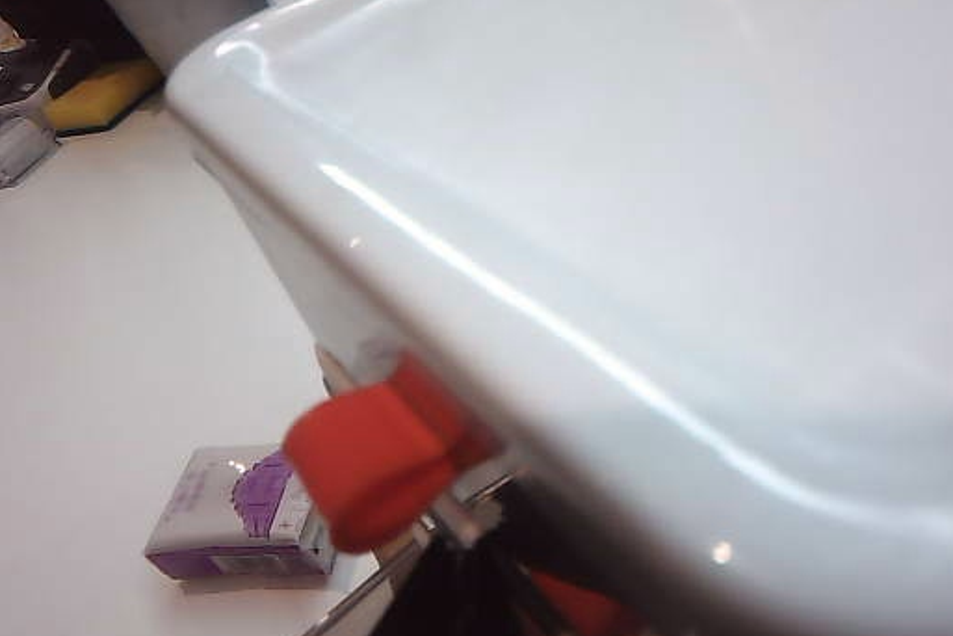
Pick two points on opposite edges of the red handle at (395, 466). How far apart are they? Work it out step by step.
True size ≈ 1.6 cm
Edges: (340, 395), (428, 508)
Apparent size = sqrt((428 - 340)^2 + (508 - 395)^2) = 143 px
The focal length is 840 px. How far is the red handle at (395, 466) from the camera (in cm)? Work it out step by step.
Depth = focal length * true size / apparent size = 840 * 1.6 / 143 = 9.4 cm
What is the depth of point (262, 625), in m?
0.337
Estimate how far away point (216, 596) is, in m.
0.355
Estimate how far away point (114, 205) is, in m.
0.698
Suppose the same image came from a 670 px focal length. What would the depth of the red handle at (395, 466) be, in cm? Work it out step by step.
Depth = focal length * true size / apparent size = 670 * 1.6 / 143 = 7.5 cm
